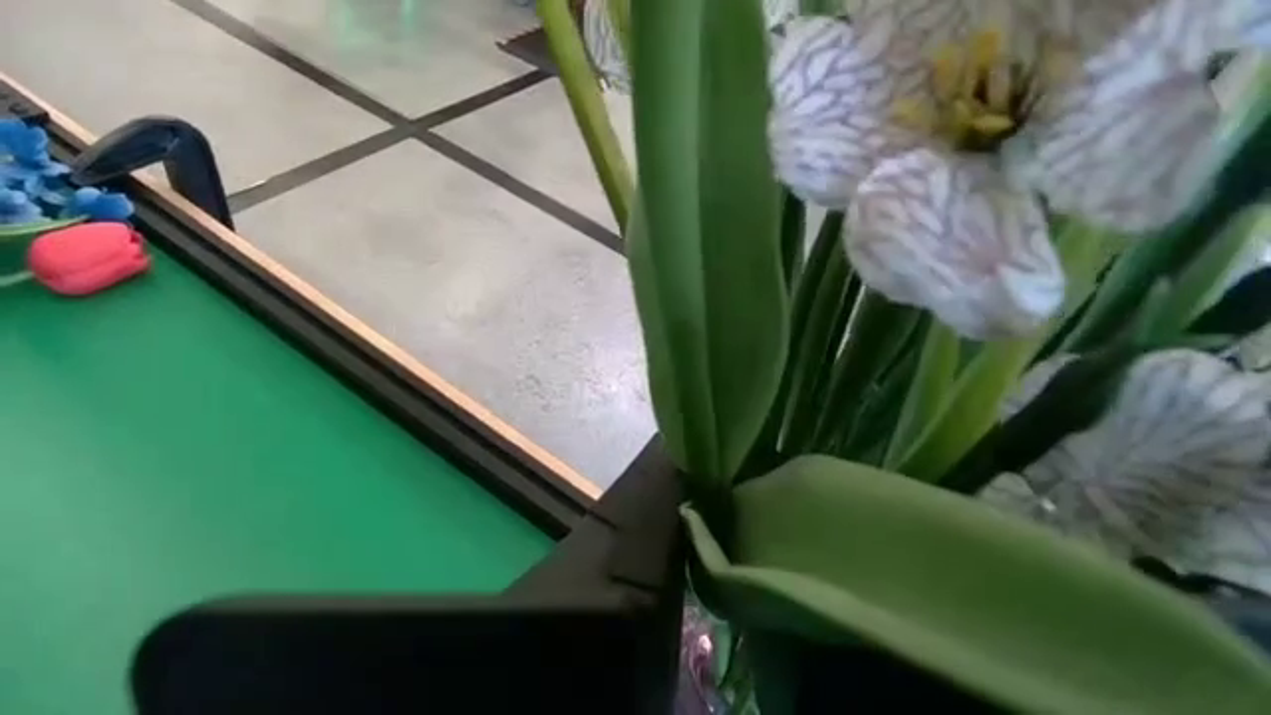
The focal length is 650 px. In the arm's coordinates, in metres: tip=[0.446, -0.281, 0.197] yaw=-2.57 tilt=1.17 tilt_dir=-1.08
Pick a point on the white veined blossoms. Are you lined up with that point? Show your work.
White veined blossoms: at (954, 159)
Where the gripper would land if lowered straight down: (697, 465)
Error right in the picture: about 0.017 m
Error up in the picture: about 0.004 m
Picture right, in the arm's axes = (cos(yaw), sin(yaw)) = (cos(-2.57), sin(-2.57)) = (-0.841, -0.541)
Picture up, in the arm's axes = (-sin(yaw), cos(yaw)) = (0.541, -0.841)
Move = error right * picture right + error up * picture up = 0.017 * (-0.841, -0.541) + 0.004 * (0.541, -0.841) = (-0.012, -0.013) m
Goal = tip + move = (0.446, -0.281) + (-0.012, -0.013) = (0.434, -0.294) m
Distance to move = sqrt((-0.012)^2 + (-0.013)^2) = 0.018 m
Lined up (within 0.02 m)? 0.018 < 0.02, so yes
